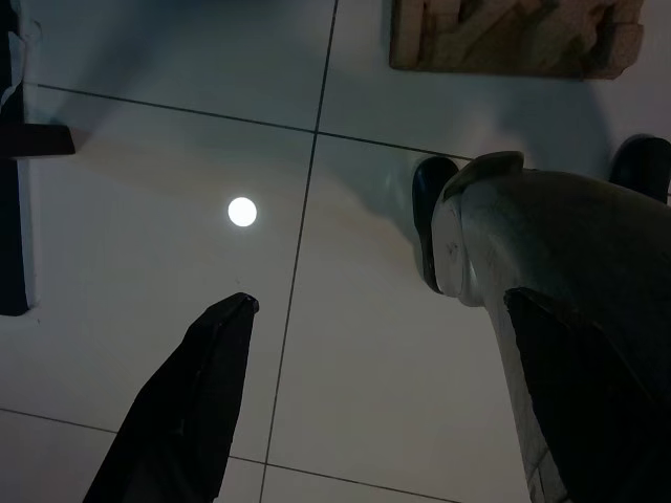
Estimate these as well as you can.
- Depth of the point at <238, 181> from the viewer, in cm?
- Approximately 59.2cm
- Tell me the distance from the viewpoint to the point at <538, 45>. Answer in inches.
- Approximately 18.9in
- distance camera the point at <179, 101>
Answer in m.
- Approximately 0.568m
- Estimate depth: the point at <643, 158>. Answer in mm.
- Approximately 520mm
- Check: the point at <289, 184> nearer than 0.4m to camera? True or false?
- False
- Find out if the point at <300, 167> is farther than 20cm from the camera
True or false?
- True
